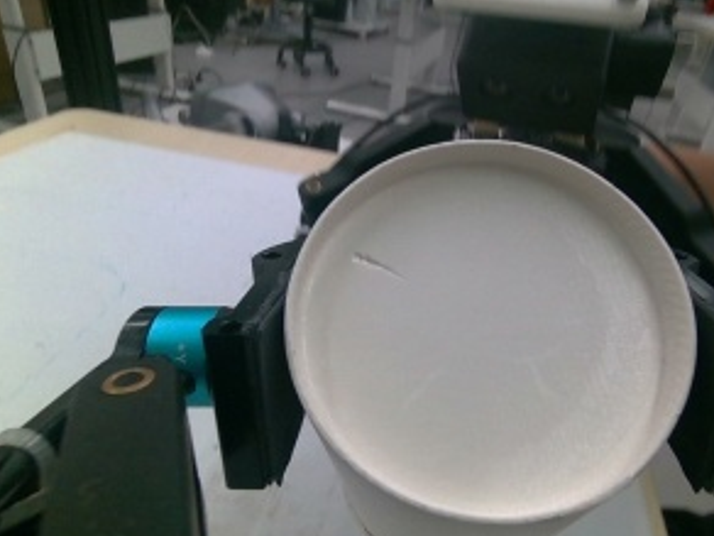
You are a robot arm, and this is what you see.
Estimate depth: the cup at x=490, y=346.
~8.0 centimetres
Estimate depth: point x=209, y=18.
~370.1 centimetres
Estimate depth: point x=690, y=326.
~7.3 centimetres
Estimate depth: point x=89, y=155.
~50.9 centimetres
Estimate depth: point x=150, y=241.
~39.5 centimetres
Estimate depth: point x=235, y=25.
~390.2 centimetres
